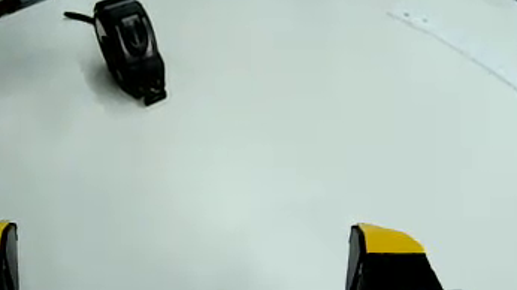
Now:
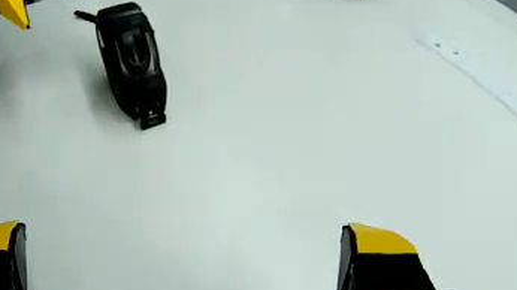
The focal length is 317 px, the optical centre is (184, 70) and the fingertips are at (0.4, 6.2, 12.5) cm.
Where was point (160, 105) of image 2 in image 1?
[160, 82]
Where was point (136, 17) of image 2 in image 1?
[132, 5]
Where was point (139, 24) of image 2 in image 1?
[136, 11]
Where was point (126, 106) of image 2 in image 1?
[128, 87]
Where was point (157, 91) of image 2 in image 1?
[157, 70]
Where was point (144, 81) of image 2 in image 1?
[143, 62]
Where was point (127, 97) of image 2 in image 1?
[129, 79]
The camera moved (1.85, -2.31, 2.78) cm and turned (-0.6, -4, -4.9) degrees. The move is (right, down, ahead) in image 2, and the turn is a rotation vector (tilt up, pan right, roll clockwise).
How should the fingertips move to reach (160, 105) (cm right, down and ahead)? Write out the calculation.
In image 1: (160, 82)
Lens distortion: small
Without the rotation = (160, 82) rotated by (0.6, 4, 4.9) degrees = (181, 78)
Shift in y = 78 - 105 = -27 px
Pixels from centre = 78 - 70 = 8 px
Depth = (focal length * move down - pixels from centre * move ahead) / shift = (317 * (-2.31) - 8 * 2.78) / (-27) = (-732.27 - 22.24) / (-27) = -754.51 / (-27) = 27.9 cm
Right of the camera = (x - centre x) * depth / focal length = (160 - 184) * 27.9 / 317 = -2.1 cm
Down from the camera = (y - centre y) * depth / focal length = (105 - 70) * 27.9 / 317 = 3.1 cm
Offset = (right, down, depth) - fingertips = (-2.1, 3.1, 27.9) - (0.4, 6.2, 12.5) = (-2.5, -3.1, 15.4) cm
Would closing now pinch that exact spot? no
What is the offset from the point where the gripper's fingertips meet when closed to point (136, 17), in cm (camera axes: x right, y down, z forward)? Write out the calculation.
In image 1: (132, 5)
Lens distortion: small
Without the rotation = (132, 5) rotated by (0.6, 4, 4.9) degrees = (160, -1)
Shift in x = 160 - 136 = 24 px
Pixels from centre = 160 - 184 = -24 px
Depth = (focal length * move right - pixels from centre * move ahead) / shift = (317 * 1.85 - (-24) * 2.78) / 24 = (586.45 - (-66.72)) / 24 = 653.17 / 24 = 27.2 cm
Right of the camera = (x - centre x) * depth / focal length = (136 - 184) * 27.2 / 317 = -4.1 cm
Down from the camera = (y - centre y) * depth / focal length = (17 - 70) * 27.2 / 317 = -4.5 cm
Offset = (right, down, depth) - fingertips = (-4.1, -4.5, 27.2) - (0.4, 6.2, 12.5) = (-4.5, -10.7, 14.7) cm
Would closing now pinch that exact spot? no
